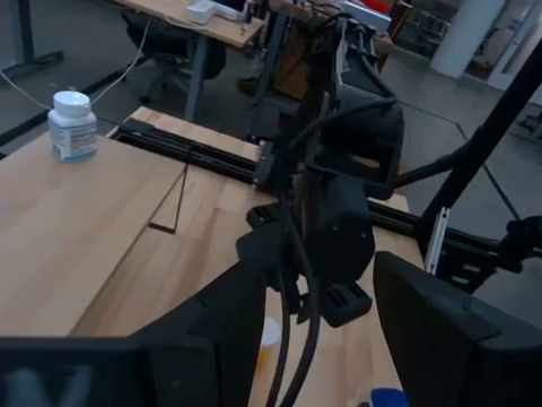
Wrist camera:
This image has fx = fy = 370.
Q: I'm curious how long the white bottle is.
A. 3.6 inches
B. 1.7 inches
A: A
Q: How far back from the lens is the white bottle?
A. 17.9 inches
B. 8.7 inches
A: A
